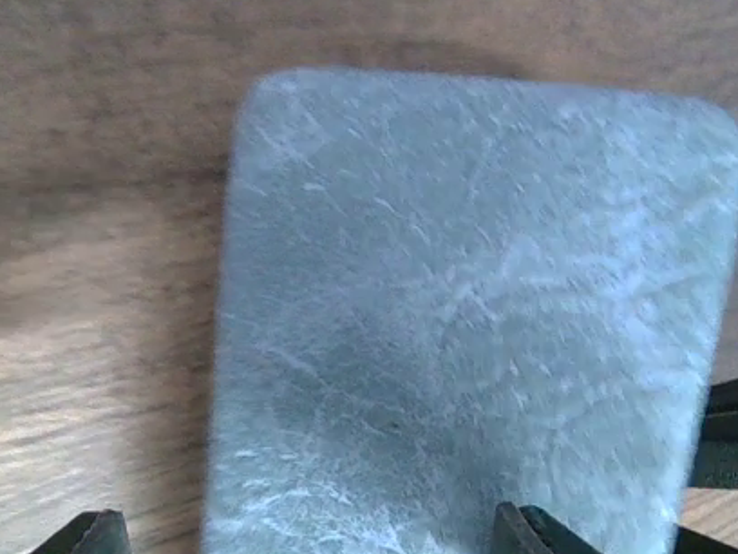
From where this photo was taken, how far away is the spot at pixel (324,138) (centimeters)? That's 10.4 centimeters.
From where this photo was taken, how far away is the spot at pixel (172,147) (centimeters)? That's 12.3 centimeters.
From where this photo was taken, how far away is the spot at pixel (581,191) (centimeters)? That's 10.5 centimeters.
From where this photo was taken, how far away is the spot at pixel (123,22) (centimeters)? That's 11.5 centimeters.
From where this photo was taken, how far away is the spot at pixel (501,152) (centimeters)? That's 10.6 centimeters.
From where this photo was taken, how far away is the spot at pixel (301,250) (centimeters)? That's 10.6 centimeters.
